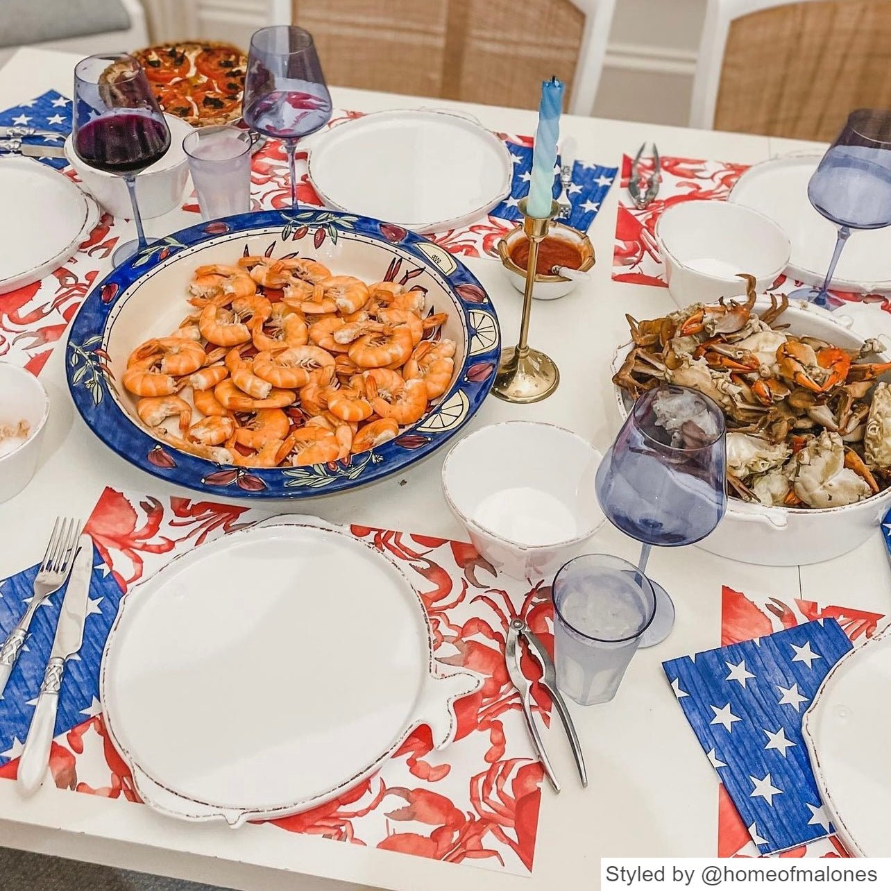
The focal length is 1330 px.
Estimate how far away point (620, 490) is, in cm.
111.4
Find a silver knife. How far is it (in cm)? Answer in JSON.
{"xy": [57, 670], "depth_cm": 114.6}
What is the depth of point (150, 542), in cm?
126.6
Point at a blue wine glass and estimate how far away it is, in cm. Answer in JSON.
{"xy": [665, 479], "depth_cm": 108.7}
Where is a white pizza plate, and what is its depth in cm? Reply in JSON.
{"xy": [270, 673], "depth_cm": 116.3}
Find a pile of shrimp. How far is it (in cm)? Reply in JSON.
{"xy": [289, 363], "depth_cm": 137.7}
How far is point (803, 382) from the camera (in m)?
1.23
